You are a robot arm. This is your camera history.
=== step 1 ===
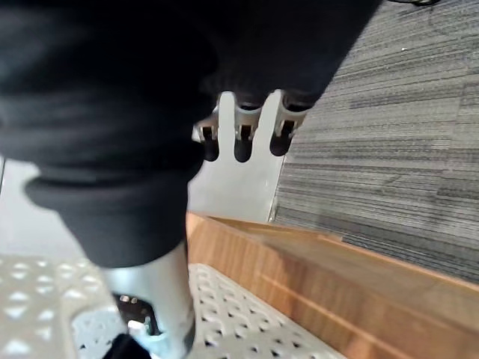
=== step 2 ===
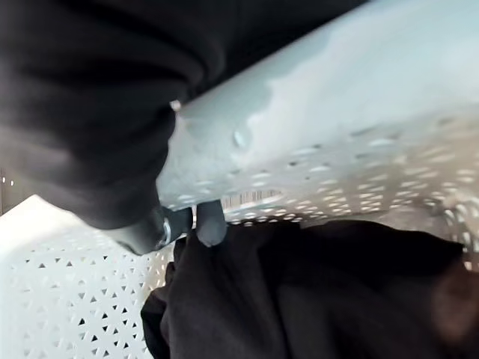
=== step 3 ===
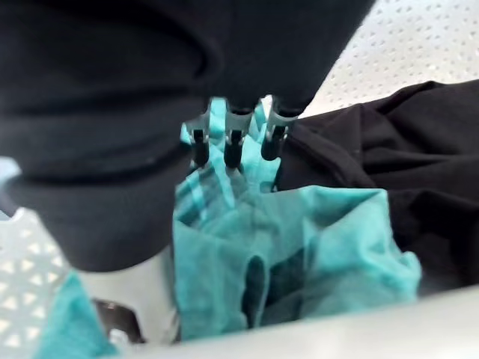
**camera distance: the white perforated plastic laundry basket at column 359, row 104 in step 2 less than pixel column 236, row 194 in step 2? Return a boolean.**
true

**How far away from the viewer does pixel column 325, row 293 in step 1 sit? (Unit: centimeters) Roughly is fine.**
About 14 centimetres from the camera.

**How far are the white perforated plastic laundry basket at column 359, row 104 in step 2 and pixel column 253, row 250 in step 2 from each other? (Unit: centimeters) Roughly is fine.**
About 11 centimetres apart.

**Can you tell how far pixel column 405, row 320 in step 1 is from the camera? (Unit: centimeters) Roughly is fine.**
12 centimetres.

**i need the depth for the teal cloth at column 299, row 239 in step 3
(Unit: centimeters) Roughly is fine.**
Roughly 11 centimetres.

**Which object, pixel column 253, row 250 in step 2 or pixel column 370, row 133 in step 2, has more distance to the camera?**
It's pixel column 253, row 250 in step 2.

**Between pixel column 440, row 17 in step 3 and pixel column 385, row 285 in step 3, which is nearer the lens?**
The nearer one is pixel column 385, row 285 in step 3.

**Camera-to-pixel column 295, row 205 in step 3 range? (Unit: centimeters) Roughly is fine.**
Somewhere near 12 centimetres.

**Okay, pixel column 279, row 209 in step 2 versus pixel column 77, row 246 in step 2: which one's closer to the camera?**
pixel column 279, row 209 in step 2

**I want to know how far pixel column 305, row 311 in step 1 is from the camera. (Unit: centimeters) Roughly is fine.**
Somewhere near 14 centimetres.

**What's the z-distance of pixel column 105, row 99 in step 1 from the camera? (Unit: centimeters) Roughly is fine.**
Close to 4 centimetres.

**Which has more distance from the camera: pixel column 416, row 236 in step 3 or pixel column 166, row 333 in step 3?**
I'd go with pixel column 416, row 236 in step 3.

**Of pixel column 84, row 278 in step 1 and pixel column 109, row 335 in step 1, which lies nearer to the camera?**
Pixel column 109, row 335 in step 1.

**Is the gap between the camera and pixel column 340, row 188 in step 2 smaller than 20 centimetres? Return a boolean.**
true

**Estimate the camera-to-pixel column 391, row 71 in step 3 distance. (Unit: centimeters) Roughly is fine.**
28 centimetres or so.

